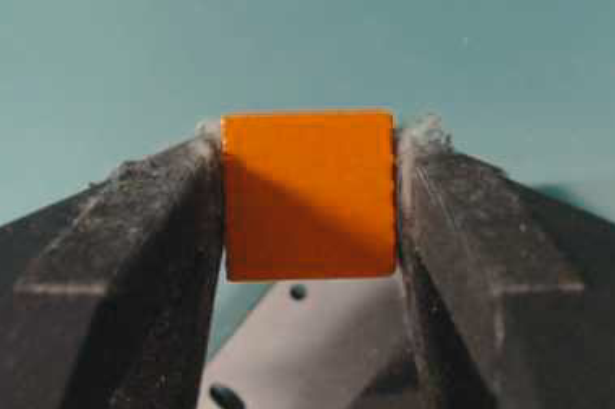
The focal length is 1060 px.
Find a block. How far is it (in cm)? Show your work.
Position in the image: (309, 176)
Endpoints: (225, 198), (392, 192)
Size in pixels = √((392 − 225)² + (198 − 192)²) = 167 px
Real size ≈ 2.4 cm
Depth = focal length × real size / size in pixels = 1060 × 2.4 / 167 = 15.2 cm
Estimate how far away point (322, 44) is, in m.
0.308
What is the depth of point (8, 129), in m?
0.318
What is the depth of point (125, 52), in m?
0.314
